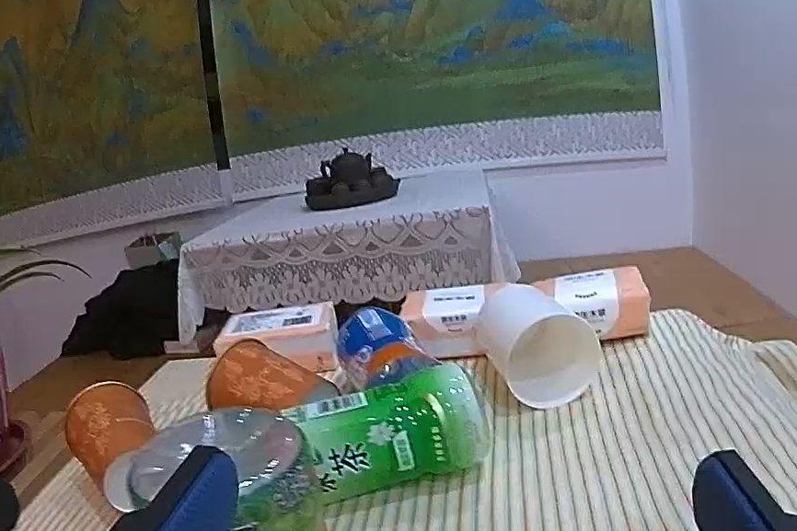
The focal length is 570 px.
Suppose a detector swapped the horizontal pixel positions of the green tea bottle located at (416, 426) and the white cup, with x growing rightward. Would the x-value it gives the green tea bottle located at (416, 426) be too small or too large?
Too large.
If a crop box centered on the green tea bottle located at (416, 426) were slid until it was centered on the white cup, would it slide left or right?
Right.
